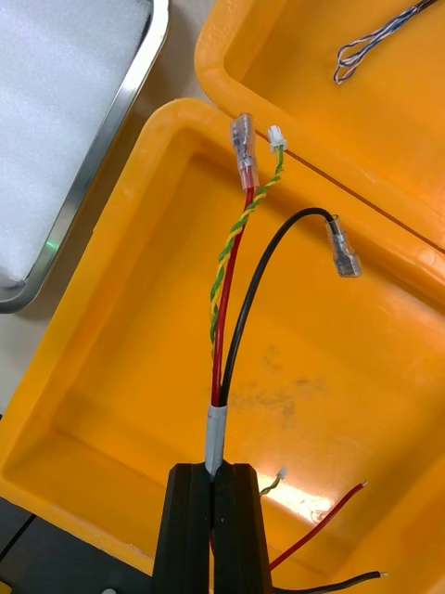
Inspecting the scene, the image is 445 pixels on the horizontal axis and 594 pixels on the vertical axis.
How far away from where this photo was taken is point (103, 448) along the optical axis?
32.7 cm

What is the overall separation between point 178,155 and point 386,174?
0.144m

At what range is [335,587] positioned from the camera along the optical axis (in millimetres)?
331

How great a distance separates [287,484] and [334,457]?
4.9cm

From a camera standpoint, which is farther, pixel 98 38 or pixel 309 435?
pixel 309 435

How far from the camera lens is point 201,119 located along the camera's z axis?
0.633ft

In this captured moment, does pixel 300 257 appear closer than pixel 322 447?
Yes

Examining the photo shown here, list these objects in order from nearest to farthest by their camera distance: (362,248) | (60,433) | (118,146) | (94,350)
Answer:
(362,248)
(118,146)
(94,350)
(60,433)

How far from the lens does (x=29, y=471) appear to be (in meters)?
0.281

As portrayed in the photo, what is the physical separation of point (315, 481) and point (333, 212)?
24.3 centimetres

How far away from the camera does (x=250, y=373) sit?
0.981 ft

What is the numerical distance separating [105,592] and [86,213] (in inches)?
15.75

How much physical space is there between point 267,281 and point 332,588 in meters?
0.291

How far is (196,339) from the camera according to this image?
0.295 metres

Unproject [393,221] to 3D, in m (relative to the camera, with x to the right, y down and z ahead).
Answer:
(0.099, -0.041, 0.200)

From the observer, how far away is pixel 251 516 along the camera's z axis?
0.087 m

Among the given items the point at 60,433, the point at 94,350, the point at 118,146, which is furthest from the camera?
the point at 60,433

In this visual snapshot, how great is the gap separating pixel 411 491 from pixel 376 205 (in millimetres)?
259

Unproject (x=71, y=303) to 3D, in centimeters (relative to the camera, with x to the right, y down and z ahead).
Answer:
(-8.8, 0.5, 22.6)

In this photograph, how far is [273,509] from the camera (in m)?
0.332

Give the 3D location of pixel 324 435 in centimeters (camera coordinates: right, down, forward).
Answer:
(9.3, 11.8, 30.9)

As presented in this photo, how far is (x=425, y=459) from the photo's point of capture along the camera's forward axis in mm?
307

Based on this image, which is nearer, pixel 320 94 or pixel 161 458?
pixel 320 94
